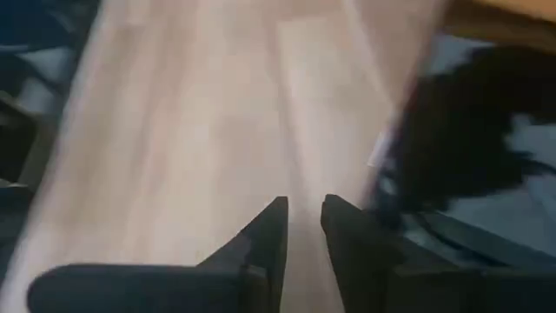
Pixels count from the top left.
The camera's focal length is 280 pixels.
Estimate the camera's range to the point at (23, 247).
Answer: 130mm
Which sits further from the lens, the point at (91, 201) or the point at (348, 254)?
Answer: The point at (91, 201)
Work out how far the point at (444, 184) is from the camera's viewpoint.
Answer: 110mm
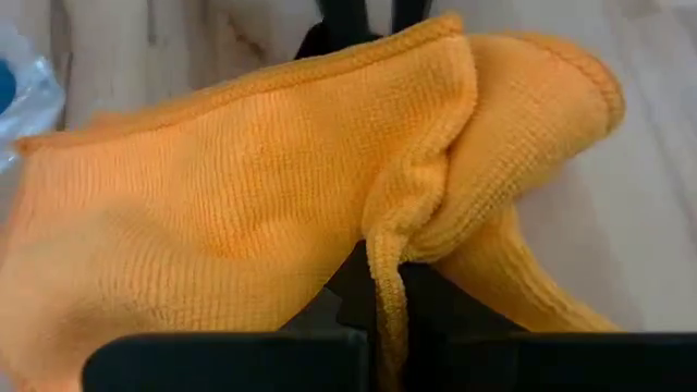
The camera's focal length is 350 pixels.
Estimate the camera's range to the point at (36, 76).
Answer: 137mm
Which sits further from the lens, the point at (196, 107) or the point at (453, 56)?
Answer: The point at (196, 107)
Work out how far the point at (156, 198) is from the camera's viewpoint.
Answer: 121mm
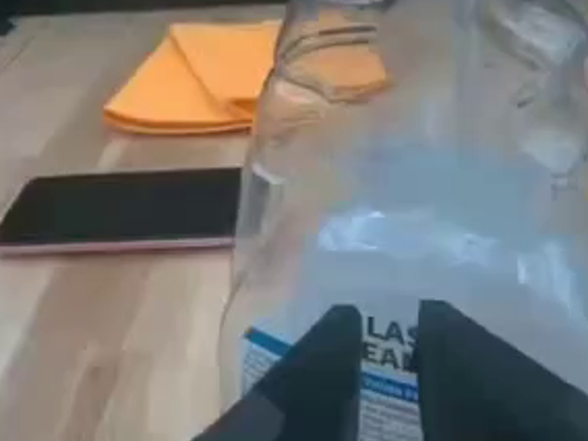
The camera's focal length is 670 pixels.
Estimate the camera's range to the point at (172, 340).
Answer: 306mm
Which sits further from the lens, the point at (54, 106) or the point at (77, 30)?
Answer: The point at (77, 30)
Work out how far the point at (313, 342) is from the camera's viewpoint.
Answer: 87mm
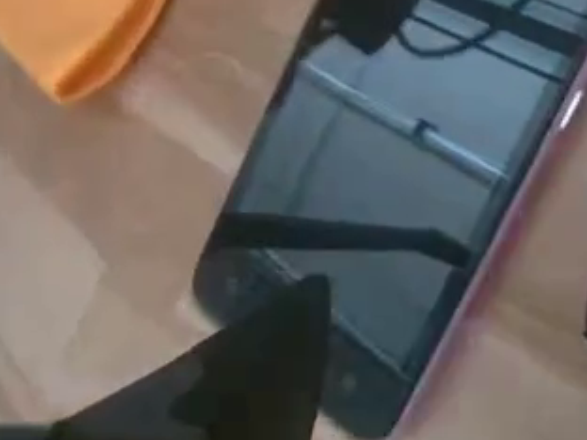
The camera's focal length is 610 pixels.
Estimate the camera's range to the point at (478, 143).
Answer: 128mm
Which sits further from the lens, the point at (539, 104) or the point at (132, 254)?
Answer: The point at (132, 254)
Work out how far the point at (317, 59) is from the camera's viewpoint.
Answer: 156mm
